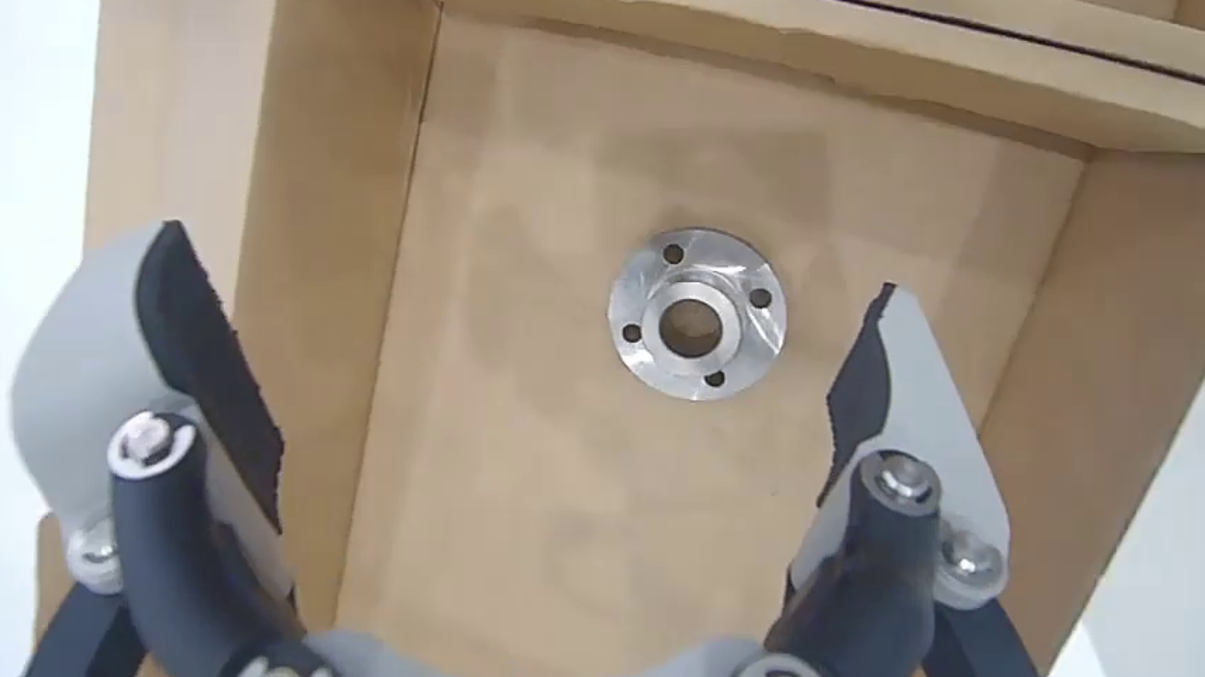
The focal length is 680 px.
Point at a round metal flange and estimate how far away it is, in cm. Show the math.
Position in the image: (695, 302)
Endpoints: (609, 313), (785, 313)
Apparent size = 785 − 609 = 176 px
Real size ≈ 5.5 cm
Distance from the camera = focal length × real size ÷ apparent size = 680 × 5.5 ÷ 176 = 21.2 cm
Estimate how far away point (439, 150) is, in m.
0.239
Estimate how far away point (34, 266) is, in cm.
126.4
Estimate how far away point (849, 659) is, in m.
0.064
